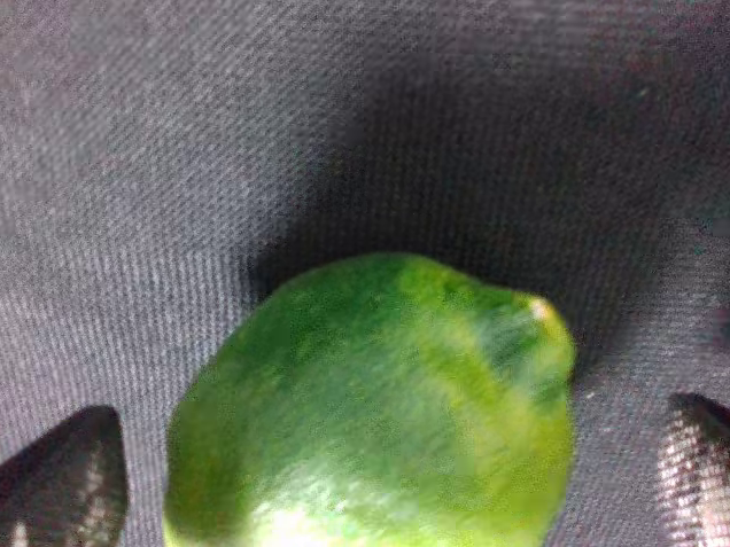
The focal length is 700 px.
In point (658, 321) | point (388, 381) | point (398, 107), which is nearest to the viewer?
point (388, 381)

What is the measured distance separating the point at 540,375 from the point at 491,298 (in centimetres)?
1.4

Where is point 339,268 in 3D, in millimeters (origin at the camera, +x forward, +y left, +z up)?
(115, 4, 1)

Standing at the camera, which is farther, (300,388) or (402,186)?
(402,186)

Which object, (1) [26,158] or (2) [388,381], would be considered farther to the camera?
(1) [26,158]

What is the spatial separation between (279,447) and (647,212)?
8.2cm

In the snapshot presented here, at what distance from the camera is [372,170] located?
5.18 inches

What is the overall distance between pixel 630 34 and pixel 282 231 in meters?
0.071

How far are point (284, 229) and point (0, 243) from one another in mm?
59

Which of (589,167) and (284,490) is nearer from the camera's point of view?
(284,490)

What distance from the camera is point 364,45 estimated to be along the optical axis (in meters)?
0.119

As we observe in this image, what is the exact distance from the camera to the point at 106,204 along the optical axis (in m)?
0.140

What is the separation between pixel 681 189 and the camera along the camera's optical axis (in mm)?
129

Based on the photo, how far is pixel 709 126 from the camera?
12.3 cm

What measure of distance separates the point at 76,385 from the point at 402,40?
0.111m

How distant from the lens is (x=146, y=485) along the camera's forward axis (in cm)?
18.5

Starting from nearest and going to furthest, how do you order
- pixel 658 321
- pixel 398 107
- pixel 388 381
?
pixel 388 381 < pixel 398 107 < pixel 658 321

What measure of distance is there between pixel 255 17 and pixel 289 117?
1.8 centimetres

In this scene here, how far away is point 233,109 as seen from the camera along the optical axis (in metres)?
0.127

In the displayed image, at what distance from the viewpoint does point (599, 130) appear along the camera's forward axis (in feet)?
0.408

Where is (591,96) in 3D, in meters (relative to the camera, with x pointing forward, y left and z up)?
(0.121, -0.039, 0.030)

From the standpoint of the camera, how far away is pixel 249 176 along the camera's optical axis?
134 millimetres

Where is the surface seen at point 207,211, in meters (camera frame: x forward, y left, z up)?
(0.139, 0.031, 0.012)
